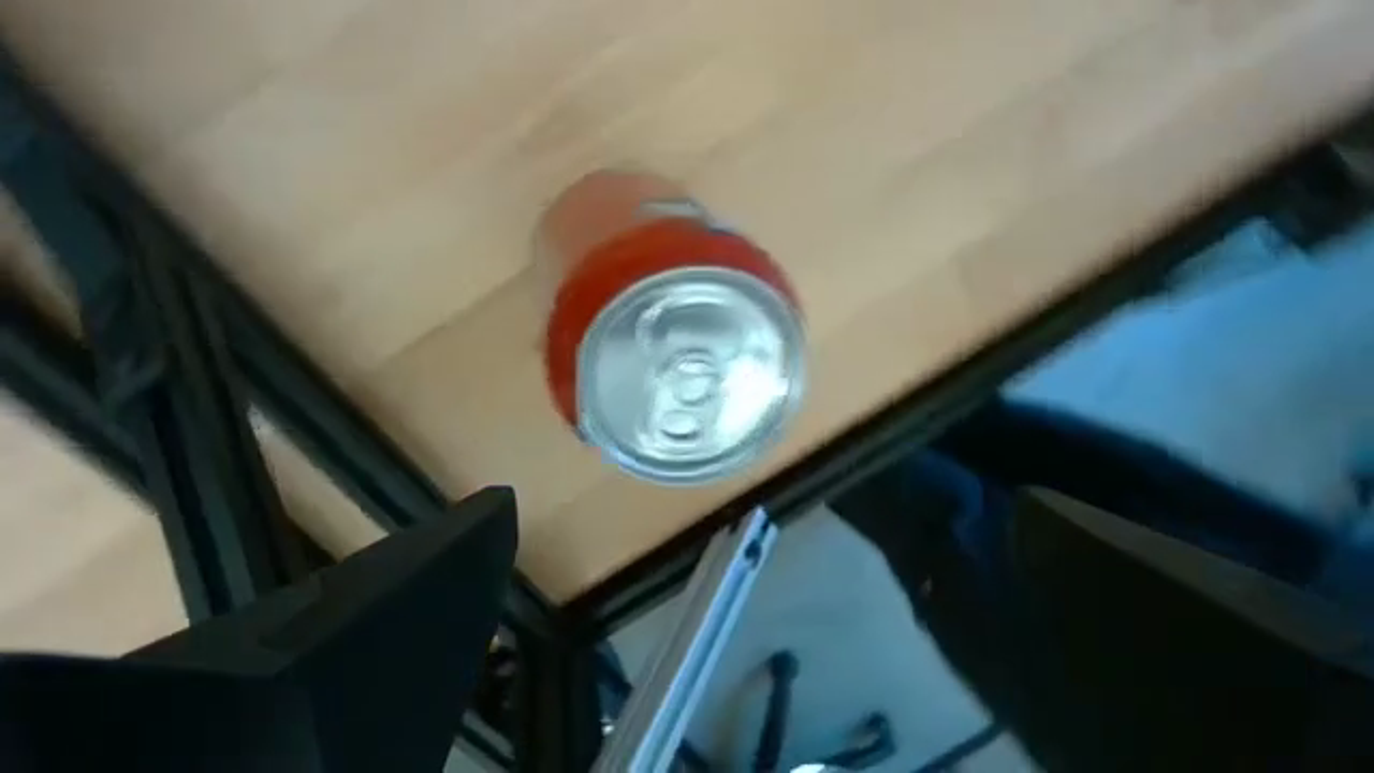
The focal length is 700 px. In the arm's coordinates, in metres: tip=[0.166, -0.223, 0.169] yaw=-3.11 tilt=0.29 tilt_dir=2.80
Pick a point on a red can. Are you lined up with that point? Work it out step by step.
Red can: at (670, 353)
Where the gripper would land: (671, 374)
Offset right in the image ≈ -0.001 m
Offset up in the image ≈ 0.005 m
Image right, in the arm's axes = (cos(yaw), sin(yaw)) = (cos(-3.11), sin(-3.11)) = (-1.000, -0.032)
Image up, in the arm's axes = (-sin(yaw), cos(yaw)) = (0.032, -1.000)
Move = offset right × image right + offset up × image up = -0.001 × (-1.000, -0.032) + 0.005 × (0.032, -1.000) = (0.001, -0.005) m
Target = tip + move = (0.166, -0.223) + (0.001, -0.005) = (0.167, -0.228) m
Distance to move = √(0.001² + (-0.005)²) = 0.005 m
Lined up (within 0.02 m)? 0.005 < 0.02, so yes
